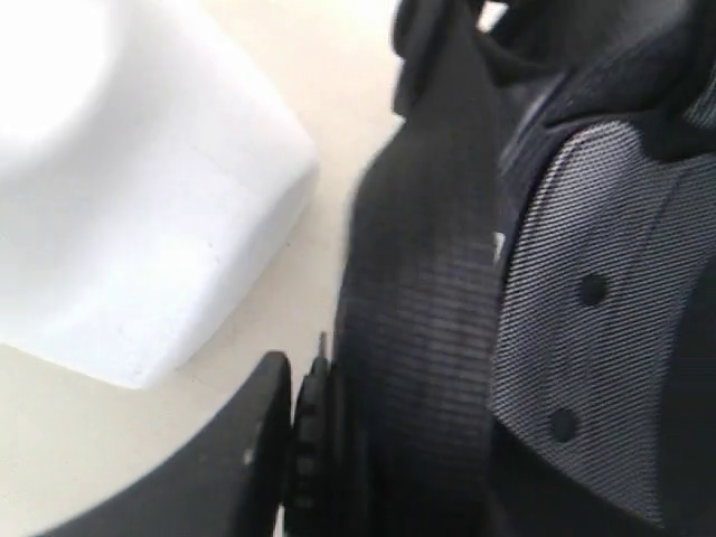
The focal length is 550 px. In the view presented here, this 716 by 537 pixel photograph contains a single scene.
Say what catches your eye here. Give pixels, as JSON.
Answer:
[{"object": "broad woven chin strap", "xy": [425, 280]}]

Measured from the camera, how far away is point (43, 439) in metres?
0.236

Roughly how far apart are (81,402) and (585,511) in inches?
9.07

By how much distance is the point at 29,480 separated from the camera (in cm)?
23.2

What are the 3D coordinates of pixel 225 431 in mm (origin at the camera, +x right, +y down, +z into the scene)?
(-20, 28, 83)

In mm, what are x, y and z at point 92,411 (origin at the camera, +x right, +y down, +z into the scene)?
(-113, 71, 239)

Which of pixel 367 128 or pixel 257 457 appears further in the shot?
pixel 367 128

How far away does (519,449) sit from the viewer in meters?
0.081

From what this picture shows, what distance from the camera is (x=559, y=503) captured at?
66mm

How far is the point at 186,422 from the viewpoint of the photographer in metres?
0.239

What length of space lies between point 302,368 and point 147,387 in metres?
0.067

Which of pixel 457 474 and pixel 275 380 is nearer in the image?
pixel 457 474

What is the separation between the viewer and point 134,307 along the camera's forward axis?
20.0cm

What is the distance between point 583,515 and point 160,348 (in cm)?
17.5

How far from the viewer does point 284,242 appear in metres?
0.265

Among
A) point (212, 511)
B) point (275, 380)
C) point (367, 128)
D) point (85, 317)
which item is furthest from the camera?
point (367, 128)

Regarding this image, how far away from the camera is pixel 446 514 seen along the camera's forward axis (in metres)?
0.070

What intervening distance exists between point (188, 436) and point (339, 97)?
17.6cm
